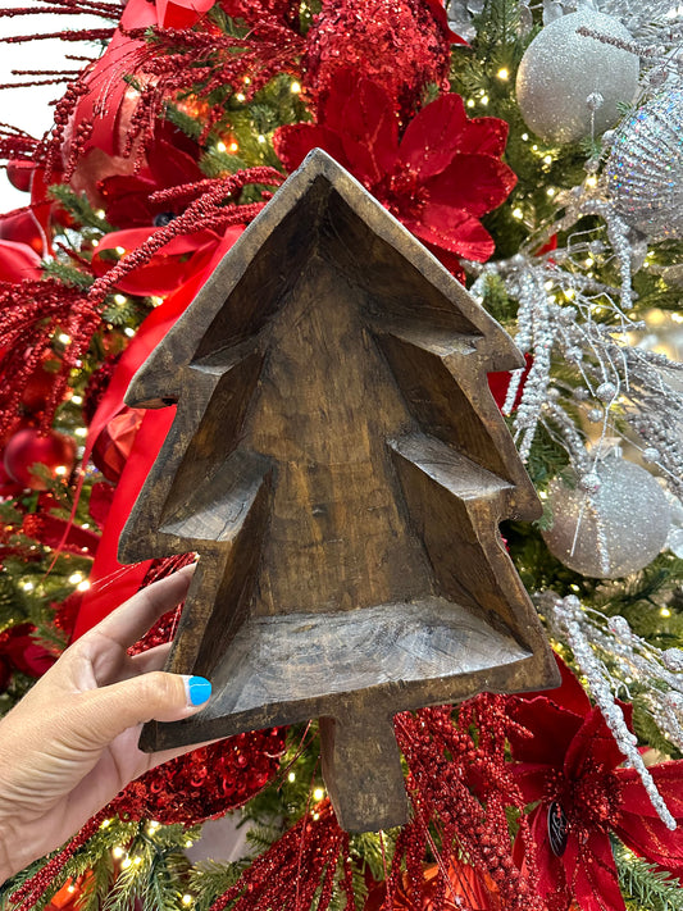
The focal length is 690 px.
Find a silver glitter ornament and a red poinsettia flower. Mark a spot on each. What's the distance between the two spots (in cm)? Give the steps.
Silver glitter ornament: pixel (576, 78), depth ≈ 52.3 cm
Red poinsettia flower: pixel (413, 160), depth ≈ 50.3 cm
Difference in the image plane ≈ 14.3 cm
Depth difference = 52.3 - 50.3 = 2.0 cm
Straight-line distance = sqrt(difference in the image plane^2 + depth difference^2) = sqrt(14.3^2 + 2.0^2) = 14.4 cm
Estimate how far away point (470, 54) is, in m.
0.639
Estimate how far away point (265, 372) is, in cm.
38.3
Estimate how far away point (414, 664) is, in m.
0.383
